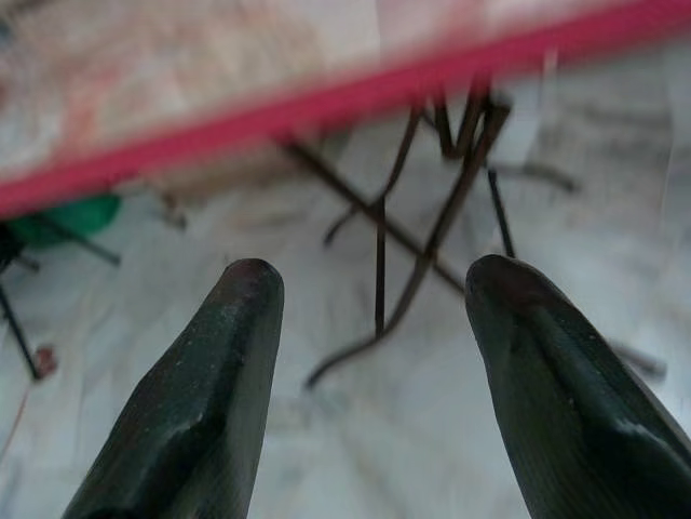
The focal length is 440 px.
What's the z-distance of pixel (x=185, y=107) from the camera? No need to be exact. about 24 cm
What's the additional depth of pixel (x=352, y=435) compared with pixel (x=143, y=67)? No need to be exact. about 56 cm
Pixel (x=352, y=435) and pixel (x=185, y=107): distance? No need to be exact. about 75 cm
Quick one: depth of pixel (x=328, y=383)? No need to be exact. about 94 cm
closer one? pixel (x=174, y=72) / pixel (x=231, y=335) pixel (x=231, y=335)
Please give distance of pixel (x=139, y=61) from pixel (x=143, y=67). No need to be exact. about 1 cm
